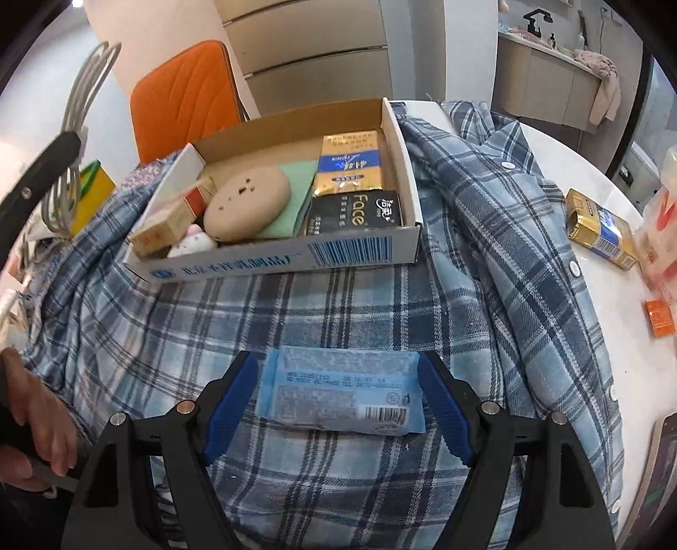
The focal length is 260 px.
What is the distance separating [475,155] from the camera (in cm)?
17.5

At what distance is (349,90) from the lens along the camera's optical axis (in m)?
0.75

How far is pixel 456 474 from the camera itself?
100 millimetres

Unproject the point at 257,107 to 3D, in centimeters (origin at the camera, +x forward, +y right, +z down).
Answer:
(79.4, -30.9, -68.6)

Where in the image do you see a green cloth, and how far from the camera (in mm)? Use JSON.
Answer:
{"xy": [292, 199], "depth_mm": 201}

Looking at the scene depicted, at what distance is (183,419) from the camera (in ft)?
0.20

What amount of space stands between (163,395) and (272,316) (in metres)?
0.11

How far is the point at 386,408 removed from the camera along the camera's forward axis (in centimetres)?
10.8

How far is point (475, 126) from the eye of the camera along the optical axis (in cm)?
22.7

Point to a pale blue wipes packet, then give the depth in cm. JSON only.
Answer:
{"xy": [339, 391], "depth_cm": 11.5}

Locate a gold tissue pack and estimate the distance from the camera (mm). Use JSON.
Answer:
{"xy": [349, 163], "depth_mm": 199}

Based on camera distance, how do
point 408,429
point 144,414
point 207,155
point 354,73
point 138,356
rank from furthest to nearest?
point 354,73 → point 207,155 → point 138,356 → point 144,414 → point 408,429

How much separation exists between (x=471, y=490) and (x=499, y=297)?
122 mm

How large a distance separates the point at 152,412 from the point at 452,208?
271 millimetres

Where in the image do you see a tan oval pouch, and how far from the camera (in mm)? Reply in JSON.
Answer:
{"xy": [250, 201], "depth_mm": 189}

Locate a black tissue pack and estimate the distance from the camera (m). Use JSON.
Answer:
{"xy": [353, 214], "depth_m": 0.167}

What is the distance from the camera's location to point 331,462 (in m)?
0.12

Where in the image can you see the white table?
(593, 275)

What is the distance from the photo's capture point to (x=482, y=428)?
0.06 metres

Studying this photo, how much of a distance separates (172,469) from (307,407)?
0.256 feet

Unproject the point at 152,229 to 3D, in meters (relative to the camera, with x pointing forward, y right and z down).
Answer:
(0.168, -0.150, -0.046)

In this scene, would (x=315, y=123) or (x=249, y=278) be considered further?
(x=315, y=123)

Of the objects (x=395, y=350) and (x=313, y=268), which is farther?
(x=313, y=268)
